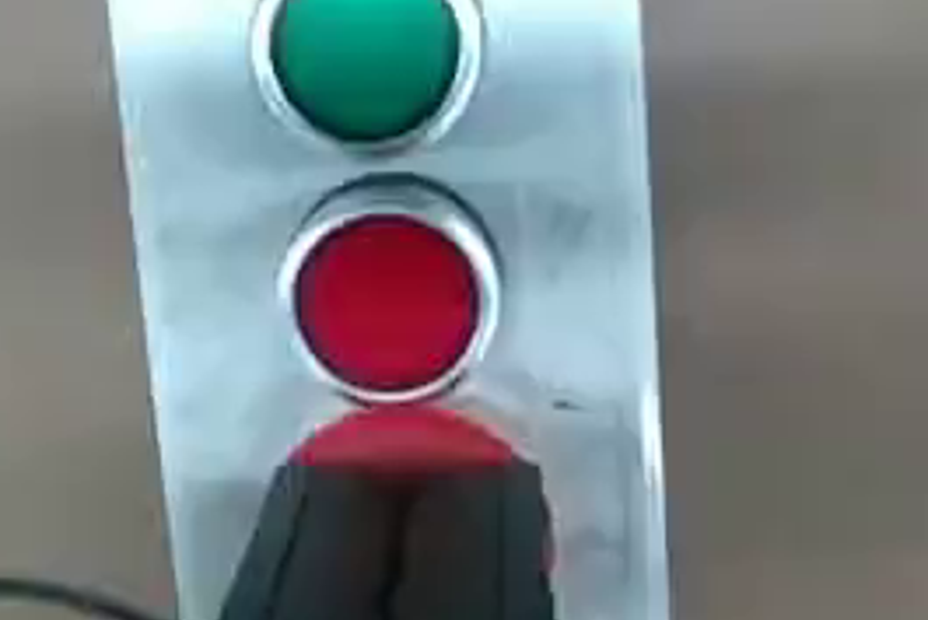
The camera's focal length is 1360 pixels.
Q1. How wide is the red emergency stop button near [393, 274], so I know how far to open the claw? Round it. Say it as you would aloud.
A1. Three centimetres

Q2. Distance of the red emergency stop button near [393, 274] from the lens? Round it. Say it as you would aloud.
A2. Seventeen centimetres

